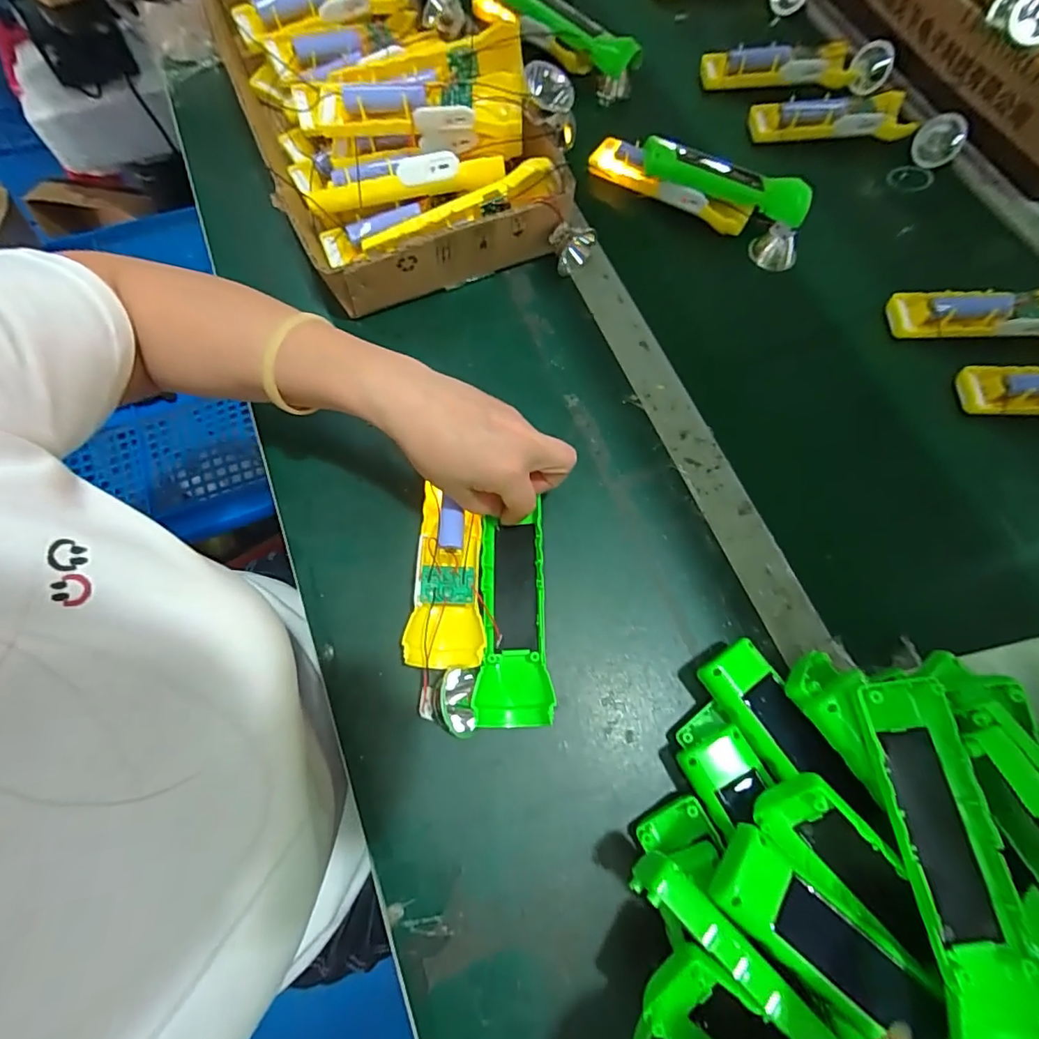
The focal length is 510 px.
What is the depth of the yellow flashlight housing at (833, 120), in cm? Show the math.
Endpoints: (751, 140), (920, 123)
Real size ~ 17.9 cm
Apparent size = sqrt((920 - 751)**2 + (140 - 123)**2) = 170 px
Distance from the camera = focal length * real size / apparent size = 510 * 17.9 / 170 = 53.7 cm
